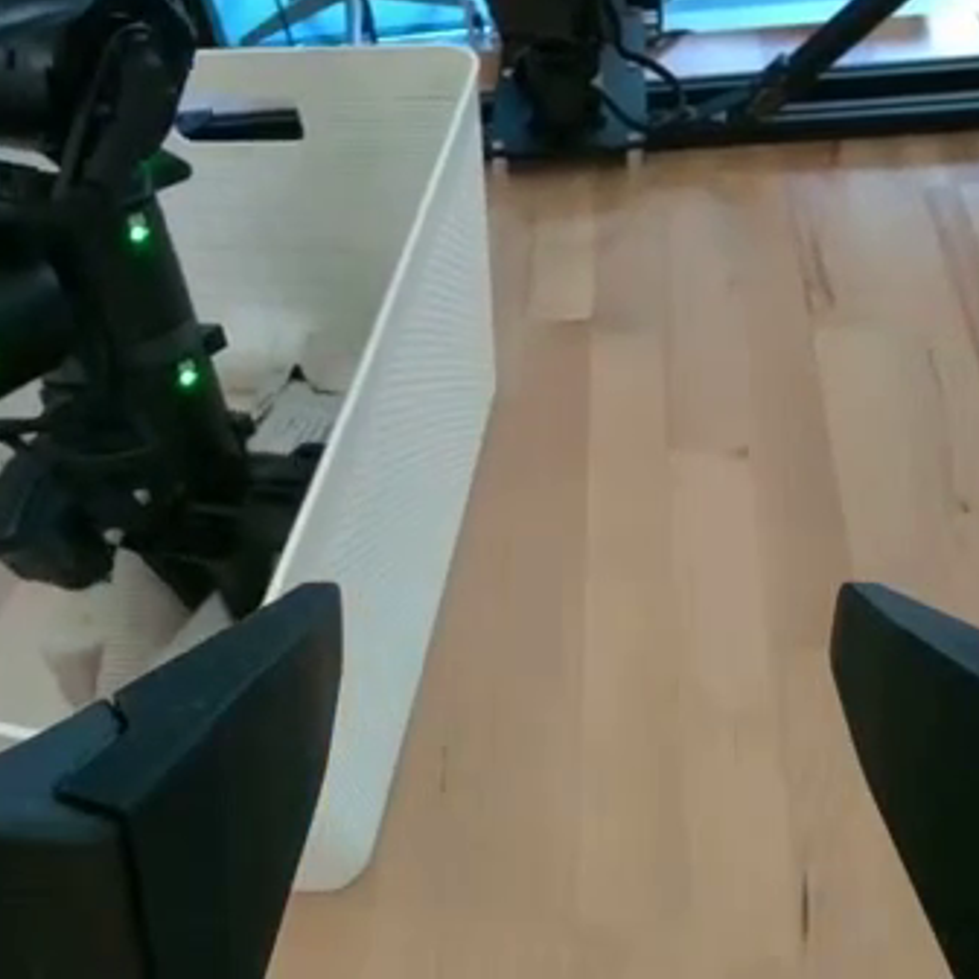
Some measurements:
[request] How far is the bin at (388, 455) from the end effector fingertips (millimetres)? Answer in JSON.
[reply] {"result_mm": 278}
